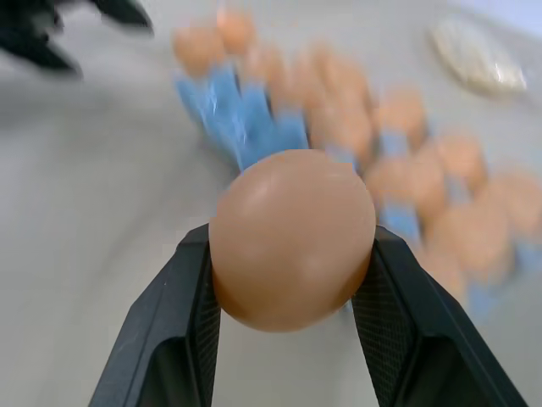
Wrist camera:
Edge to edge, the smooth tan-orange egg near [292, 226] spans 4 cm.
